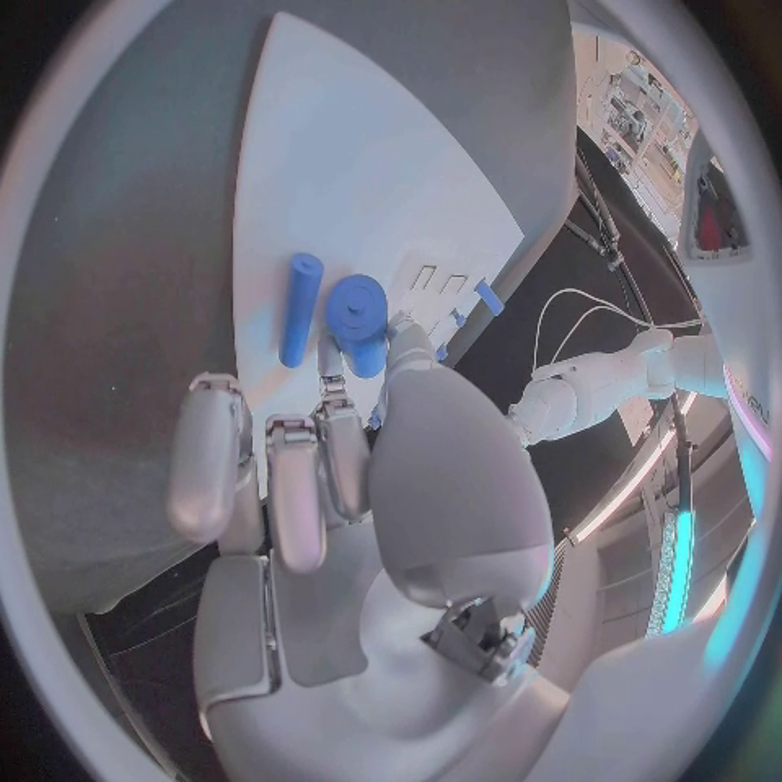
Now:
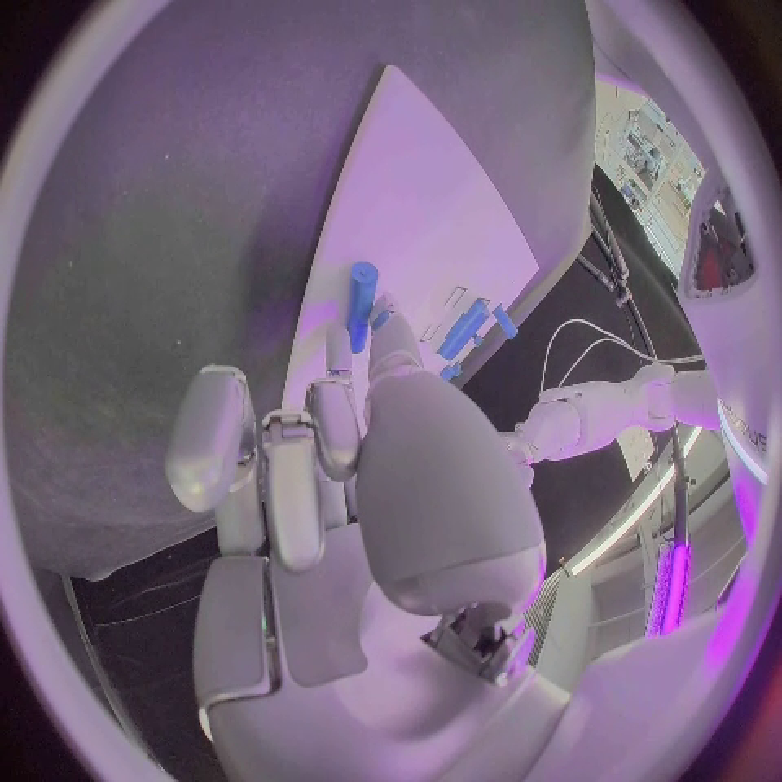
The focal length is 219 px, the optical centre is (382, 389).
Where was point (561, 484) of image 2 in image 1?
[560, 457]
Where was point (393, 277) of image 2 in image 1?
[340, 262]
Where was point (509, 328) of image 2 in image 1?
[494, 304]
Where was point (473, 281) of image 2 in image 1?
[443, 257]
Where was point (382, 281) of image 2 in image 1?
[326, 270]
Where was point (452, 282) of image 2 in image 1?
[416, 261]
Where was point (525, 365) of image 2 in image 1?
[516, 341]
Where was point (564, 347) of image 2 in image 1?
[556, 319]
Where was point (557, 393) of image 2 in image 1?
[551, 369]
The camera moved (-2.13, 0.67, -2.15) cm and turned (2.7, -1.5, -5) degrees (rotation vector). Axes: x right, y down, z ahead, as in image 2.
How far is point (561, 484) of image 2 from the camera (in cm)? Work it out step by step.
Same point in image 1: (560, 457)
Lens distortion: too large to triangulate
Depth by eye ≈ 82.0 cm
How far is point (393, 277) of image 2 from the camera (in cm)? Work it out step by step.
Same point in image 1: (340, 262)
Lens distortion: too large to triangulate
Depth by eye ≈ 12.9 cm
